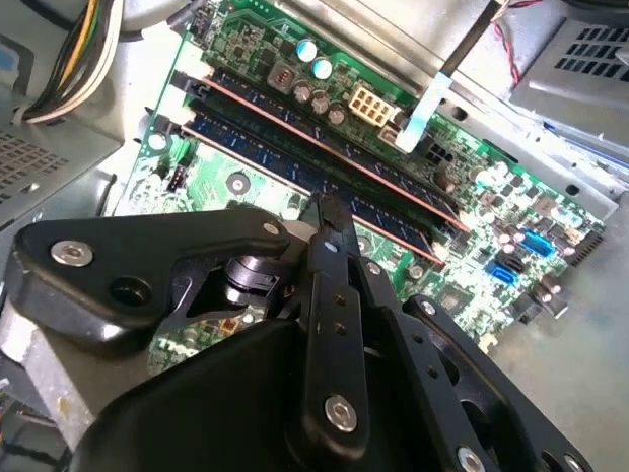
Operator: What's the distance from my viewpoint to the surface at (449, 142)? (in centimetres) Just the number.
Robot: 20.0
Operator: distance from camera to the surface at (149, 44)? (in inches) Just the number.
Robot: 7.0
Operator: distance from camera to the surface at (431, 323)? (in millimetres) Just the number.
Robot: 110
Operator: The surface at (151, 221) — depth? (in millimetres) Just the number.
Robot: 87
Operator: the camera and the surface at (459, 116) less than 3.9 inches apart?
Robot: Nope.
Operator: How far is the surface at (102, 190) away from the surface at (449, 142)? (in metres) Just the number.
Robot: 0.180
